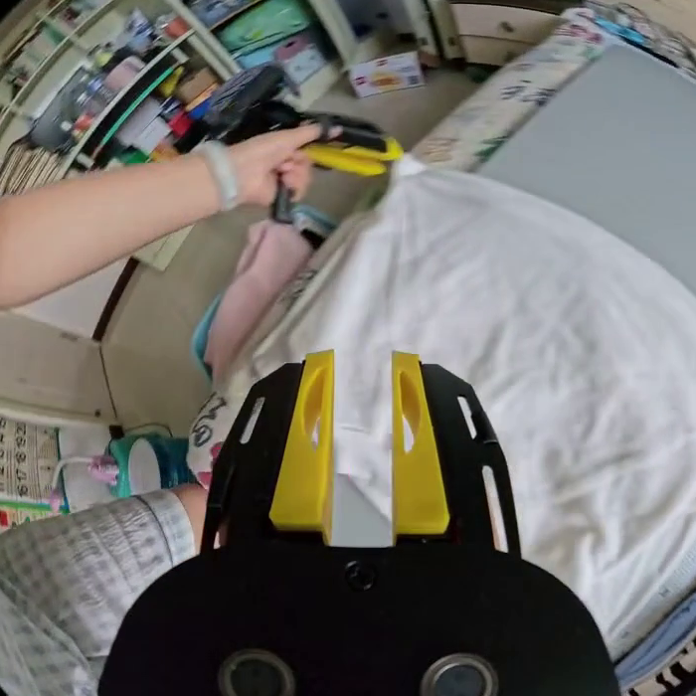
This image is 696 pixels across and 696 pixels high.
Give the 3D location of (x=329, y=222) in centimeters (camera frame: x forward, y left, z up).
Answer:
(59.0, 4.2, 27.9)

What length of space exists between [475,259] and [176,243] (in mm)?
1623

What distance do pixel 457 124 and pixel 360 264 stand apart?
0.993ft

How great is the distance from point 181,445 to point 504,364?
88.3 cm

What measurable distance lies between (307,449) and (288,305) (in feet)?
0.91

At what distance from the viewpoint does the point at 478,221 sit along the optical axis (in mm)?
231

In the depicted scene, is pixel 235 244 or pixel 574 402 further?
pixel 235 244

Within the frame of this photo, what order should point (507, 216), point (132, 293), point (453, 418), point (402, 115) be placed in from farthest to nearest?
1. point (132, 293)
2. point (402, 115)
3. point (507, 216)
4. point (453, 418)

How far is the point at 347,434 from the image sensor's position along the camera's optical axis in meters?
0.22

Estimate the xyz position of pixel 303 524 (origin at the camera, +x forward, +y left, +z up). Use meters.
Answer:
(0.057, 0.011, -0.041)

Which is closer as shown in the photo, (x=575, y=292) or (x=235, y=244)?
(x=575, y=292)

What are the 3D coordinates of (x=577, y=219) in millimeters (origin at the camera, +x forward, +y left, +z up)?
(189, -207, 121)

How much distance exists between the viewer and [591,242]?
17.7cm

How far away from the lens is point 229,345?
499mm

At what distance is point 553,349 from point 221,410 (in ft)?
1.13

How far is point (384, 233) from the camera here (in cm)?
27.7

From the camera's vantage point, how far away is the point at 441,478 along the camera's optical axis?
0.214 ft

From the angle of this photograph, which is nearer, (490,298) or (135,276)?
(490,298)

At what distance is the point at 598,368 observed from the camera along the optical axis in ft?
0.51

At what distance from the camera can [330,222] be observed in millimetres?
590

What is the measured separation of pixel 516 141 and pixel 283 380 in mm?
391

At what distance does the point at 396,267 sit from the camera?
26.2cm

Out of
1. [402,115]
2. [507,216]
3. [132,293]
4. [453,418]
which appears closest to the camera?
[453,418]
